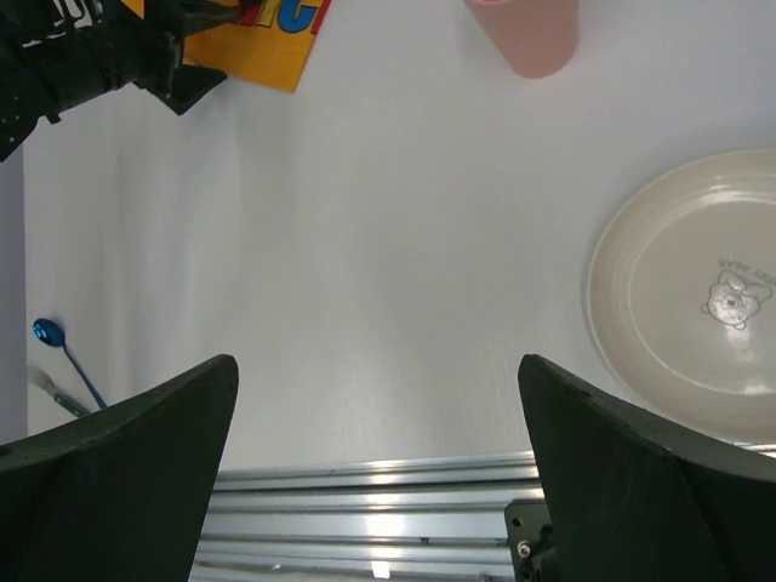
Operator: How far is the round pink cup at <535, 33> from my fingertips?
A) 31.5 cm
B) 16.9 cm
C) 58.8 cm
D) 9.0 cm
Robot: A
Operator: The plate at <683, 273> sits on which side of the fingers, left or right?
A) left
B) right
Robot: B
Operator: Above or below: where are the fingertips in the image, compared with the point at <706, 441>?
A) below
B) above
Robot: B
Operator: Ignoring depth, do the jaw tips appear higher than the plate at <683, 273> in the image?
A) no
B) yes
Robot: A
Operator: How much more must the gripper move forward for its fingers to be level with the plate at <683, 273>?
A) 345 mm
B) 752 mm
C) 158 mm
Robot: C
